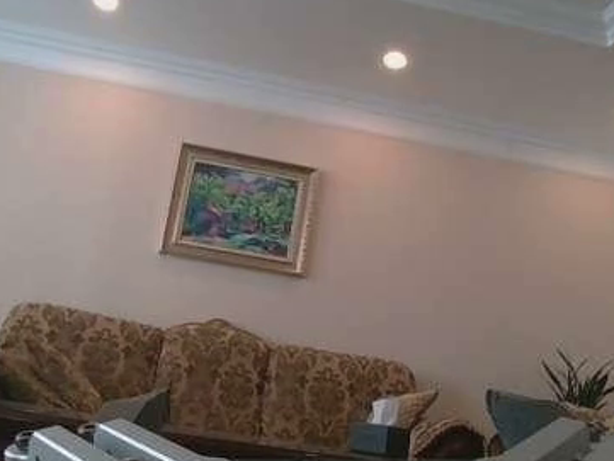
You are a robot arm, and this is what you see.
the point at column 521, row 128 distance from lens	162 in.
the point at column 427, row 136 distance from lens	158 in.
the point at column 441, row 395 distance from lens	141 in.
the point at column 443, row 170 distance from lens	156 in.
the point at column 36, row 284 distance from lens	133 in.
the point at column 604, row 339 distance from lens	151 in.
